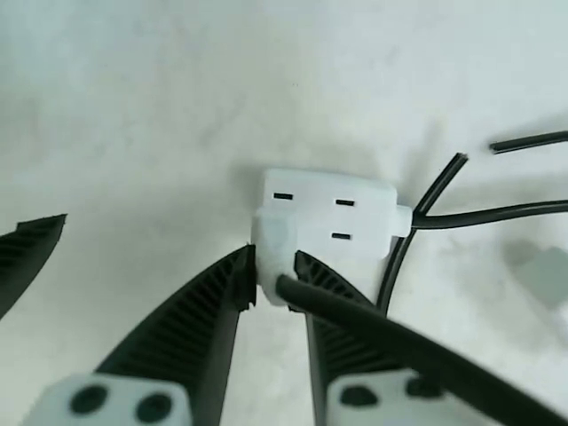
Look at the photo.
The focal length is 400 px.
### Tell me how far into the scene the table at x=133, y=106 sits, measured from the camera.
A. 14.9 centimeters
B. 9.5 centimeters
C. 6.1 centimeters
A.

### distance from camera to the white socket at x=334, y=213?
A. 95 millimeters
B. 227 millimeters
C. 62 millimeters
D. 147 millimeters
D.

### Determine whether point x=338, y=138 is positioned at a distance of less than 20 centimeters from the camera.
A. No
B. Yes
B.

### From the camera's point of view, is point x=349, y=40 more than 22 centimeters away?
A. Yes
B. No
B.

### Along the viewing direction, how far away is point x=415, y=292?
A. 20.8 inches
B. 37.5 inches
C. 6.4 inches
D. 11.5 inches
C.

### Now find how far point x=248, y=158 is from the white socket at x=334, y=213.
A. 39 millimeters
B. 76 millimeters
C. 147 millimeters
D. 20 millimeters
A.

